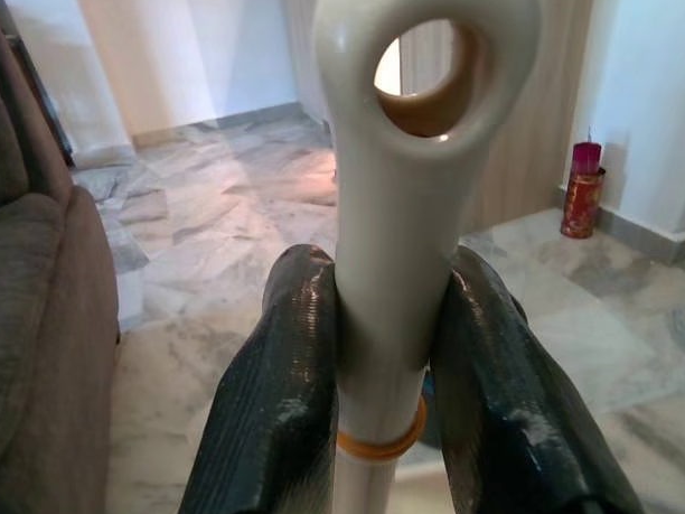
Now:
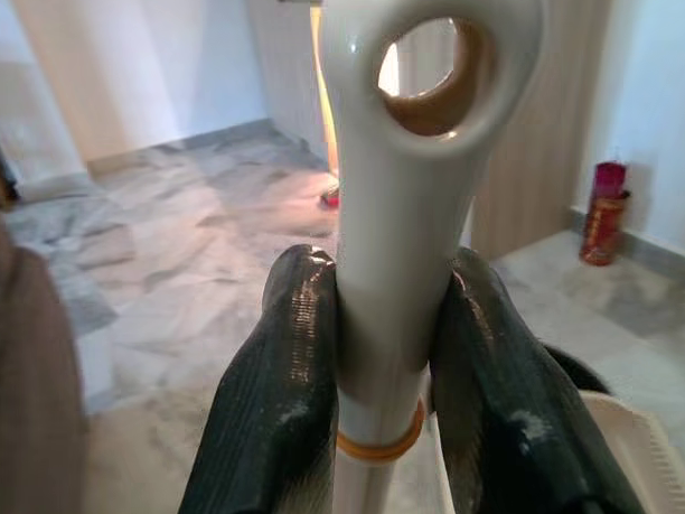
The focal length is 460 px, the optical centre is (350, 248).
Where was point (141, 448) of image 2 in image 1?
[161, 357]
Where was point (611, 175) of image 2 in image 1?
[586, 153]
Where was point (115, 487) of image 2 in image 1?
[139, 382]
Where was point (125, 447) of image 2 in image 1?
[149, 355]
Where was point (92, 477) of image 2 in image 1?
[121, 374]
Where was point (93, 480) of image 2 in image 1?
[122, 377]
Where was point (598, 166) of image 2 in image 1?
[575, 146]
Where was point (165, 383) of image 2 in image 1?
[184, 312]
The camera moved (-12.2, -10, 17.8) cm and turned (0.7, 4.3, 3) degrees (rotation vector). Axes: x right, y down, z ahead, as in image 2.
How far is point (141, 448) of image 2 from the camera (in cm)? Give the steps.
Same point in image 1: (161, 357)
Lens distortion: small
Corrected for the turn = (161, 357) rotated by (-0.7, -4.3, -3) degrees = (125, 378)
Disparity in y = 378 - 448 = -70 px
Pixels from centre = 378 - 248 = 130 px
Depth = (focal length · move down - pixels from centre · move ahead) / disparity = (460 · (-10) - 130 · 17.8) / (-70) = (-4600 - 2314) / (-70) = -6914 / (-70) = 98.8 cm
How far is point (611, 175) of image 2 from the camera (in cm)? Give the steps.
Same point in image 1: (586, 153)
Lens distortion: small
Corrected for the turn = (586, 153) rotated by (-0.7, -4.3, -3) degrees = (539, 151)
Disparity in x = 539 - 611 = -72 px
Pixels from centre = 539 - 350 = 189 px
Depth = (focal length · move right - pixels from centre · move ahead) / disparity = (460 · (-12.2) - 189 · 17.8) / (-72) = (-5612 - 3364.2) / (-72) = -8976.2 / (-72) = 124.7 cm
